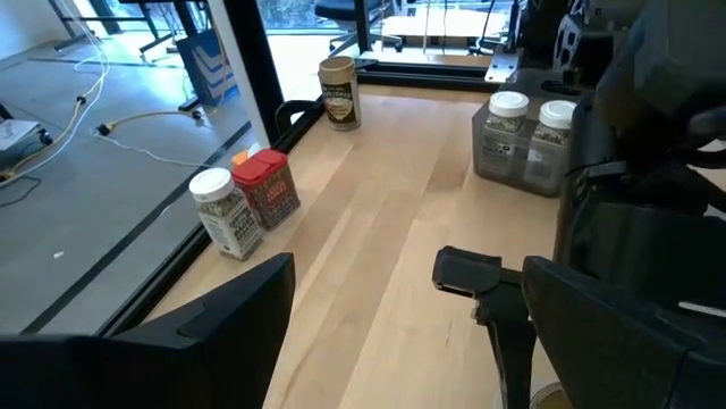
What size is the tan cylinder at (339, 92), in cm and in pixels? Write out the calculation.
True size ≈ 11.9 cm
Endpoints: (335, 57), (345, 130)
Size in pixels = sqrt((345 - 335)^2 + (130 - 57)^2) = 74 px
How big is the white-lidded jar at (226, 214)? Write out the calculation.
True size ≈ 11.3 cm
Endpoints: (204, 170), (247, 257)
Size in pixels = sqrt((247 - 204)^2 + (257 - 170)^2) = 97 px
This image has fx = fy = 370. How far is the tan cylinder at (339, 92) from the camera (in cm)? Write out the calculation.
Distance = focal length * true size / size in pixels = 370 * 11.9 / 74 = 59.5 cm
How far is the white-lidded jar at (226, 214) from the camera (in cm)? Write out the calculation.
Distance = focal length * true size / size in pixels = 370 * 11.3 / 97 = 43.1 cm
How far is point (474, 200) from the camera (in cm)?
48.2
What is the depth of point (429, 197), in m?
0.497
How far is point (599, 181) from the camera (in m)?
0.191
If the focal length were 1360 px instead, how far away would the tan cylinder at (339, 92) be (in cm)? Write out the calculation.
Distance = focal length * true size / size in pixels = 1360 * 11.9 / 74 = 218.7 cm
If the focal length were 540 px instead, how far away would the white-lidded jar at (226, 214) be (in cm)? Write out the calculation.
Distance = focal length * true size / size in pixels = 540 * 11.3 / 97 = 62.9 cm
